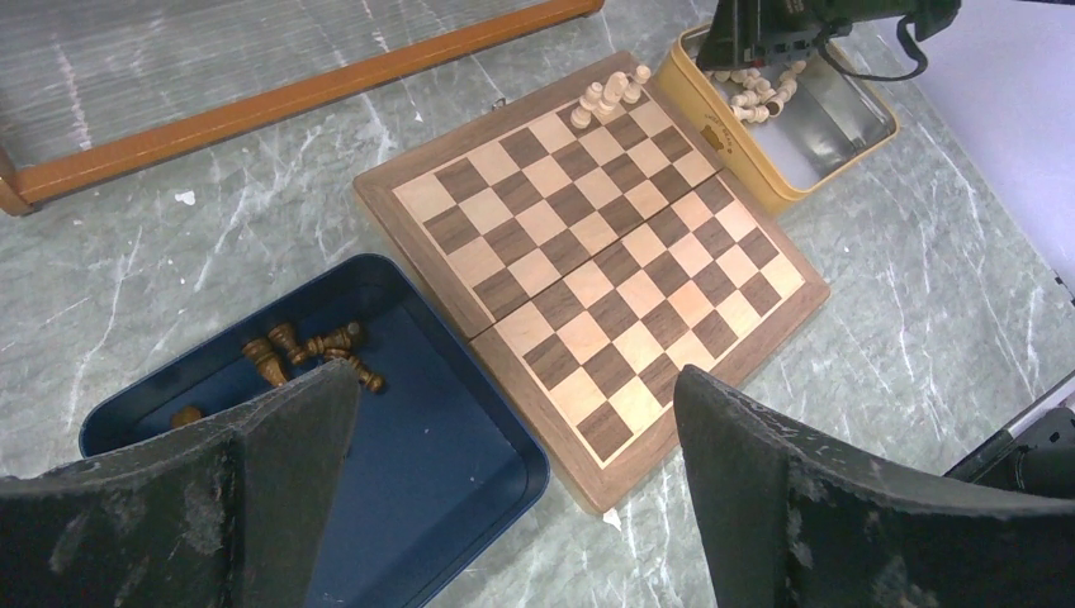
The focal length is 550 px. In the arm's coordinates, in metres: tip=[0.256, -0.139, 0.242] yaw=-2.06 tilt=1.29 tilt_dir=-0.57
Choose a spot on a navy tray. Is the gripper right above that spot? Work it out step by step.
Navy tray: pixel (420, 481)
Where the gripper would land: (429, 465)
Offset right in the picture ~ -0.005 m
Offset up in the picture ~ -0.010 m
Picture right, in the arm's axes = (cos(yaw), sin(yaw)) = (cos(-2.06), sin(-2.06)) = (-0.470, -0.883)
Picture up, in the arm's axes = (-sin(yaw), cos(yaw)) = (0.883, -0.470)
Move = offset right * picture right + offset up * picture up = -0.005 * (-0.470, -0.883) + (-0.010) * (0.883, -0.470) = (-0.006, 0.009) m
Goal = tip + move = (0.256, -0.139) + (-0.006, 0.009) = (0.250, -0.130) m
Length of the move = sqrt((-0.006)**2 + 0.009**2) = 0.011 m
Lined up (within 0.02 m)? 0.011 < 0.02, so yes
